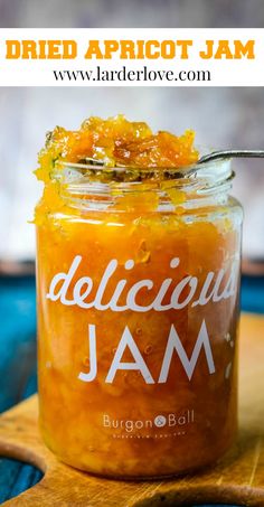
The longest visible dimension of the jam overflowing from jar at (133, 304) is 132 mm.
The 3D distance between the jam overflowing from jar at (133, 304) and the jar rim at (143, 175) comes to 47 mm.
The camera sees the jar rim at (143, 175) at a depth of 519 mm.
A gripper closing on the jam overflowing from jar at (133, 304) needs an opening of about 73 mm.
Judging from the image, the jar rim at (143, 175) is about 65 mm long.
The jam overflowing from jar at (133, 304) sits 528 mm from the camera.
